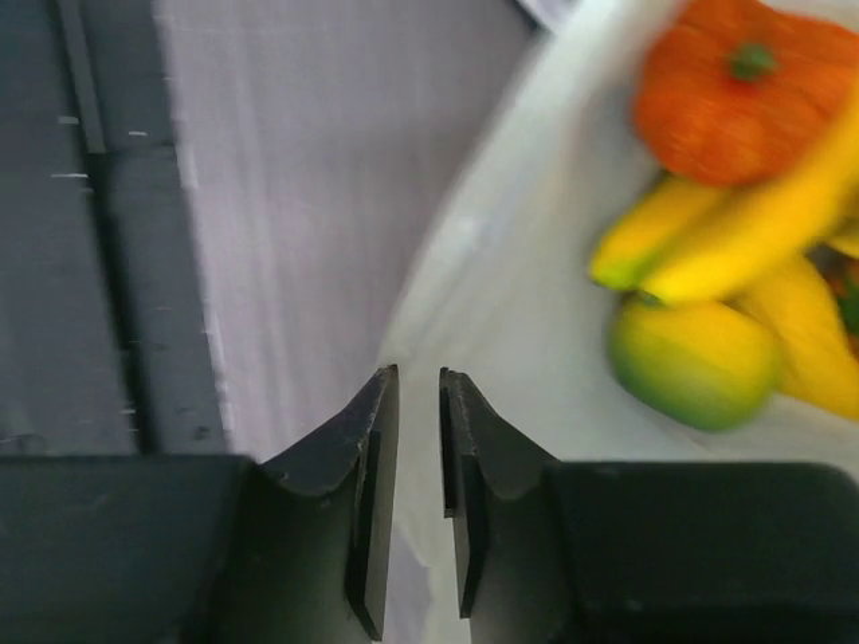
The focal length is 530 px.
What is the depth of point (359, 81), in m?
0.236
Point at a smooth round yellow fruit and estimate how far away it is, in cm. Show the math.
Pixel: (702, 362)
Edges: (665, 413), (720, 304)
Size in the image = √((720 − 665)² + (413 − 304)²) = 122 px
Actual size ≈ 5.8 cm
Distance from the camera = focal length × actual size / size in the image = 530 × 5.8 / 122 = 25.2 cm
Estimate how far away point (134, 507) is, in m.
0.035
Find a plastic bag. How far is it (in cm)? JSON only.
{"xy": [499, 307], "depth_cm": 26.7}
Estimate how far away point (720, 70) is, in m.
0.217
